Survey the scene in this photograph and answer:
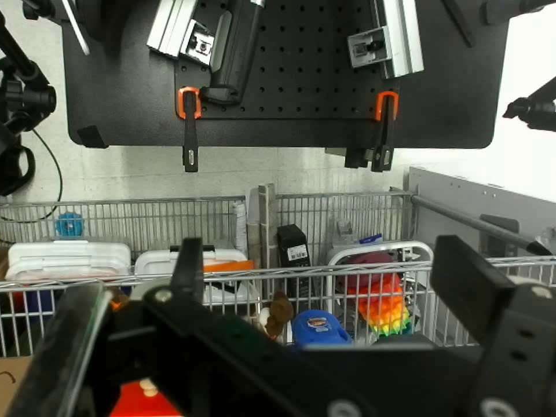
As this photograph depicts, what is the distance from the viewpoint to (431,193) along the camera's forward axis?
49.16 inches

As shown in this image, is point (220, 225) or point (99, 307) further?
point (220, 225)

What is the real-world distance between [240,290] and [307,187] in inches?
19.30

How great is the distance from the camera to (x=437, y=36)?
0.597 meters

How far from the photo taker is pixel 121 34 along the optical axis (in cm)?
52.3

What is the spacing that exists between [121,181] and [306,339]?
87.6cm

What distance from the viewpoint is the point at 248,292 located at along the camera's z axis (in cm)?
101.8

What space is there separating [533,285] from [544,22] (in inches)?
59.07

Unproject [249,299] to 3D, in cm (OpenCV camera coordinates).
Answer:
(-6.7, 20.9, 97.7)

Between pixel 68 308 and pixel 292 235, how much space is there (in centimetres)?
110.3

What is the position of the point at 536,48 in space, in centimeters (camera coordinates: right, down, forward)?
(76.7, -47.6, 133.4)

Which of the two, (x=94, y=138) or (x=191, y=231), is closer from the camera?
(x=94, y=138)

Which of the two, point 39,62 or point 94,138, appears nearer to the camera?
point 94,138

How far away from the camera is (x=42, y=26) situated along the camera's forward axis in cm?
114.8

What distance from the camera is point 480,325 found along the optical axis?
0.463 ft

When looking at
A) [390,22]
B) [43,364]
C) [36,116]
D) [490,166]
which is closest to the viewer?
[43,364]

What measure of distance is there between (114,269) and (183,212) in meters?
0.318

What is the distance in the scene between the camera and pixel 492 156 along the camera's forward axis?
144.5cm

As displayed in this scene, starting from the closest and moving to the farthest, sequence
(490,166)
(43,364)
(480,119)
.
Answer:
1. (43,364)
2. (480,119)
3. (490,166)

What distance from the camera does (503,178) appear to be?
113.4 cm

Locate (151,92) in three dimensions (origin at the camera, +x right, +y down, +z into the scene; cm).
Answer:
(-16.7, -15.2, 54.7)

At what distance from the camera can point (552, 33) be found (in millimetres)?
1332

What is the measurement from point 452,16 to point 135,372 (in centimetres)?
63.1
